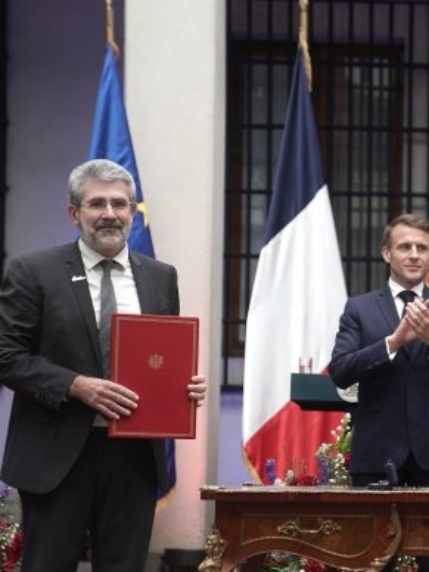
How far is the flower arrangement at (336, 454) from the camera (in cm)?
1118.5
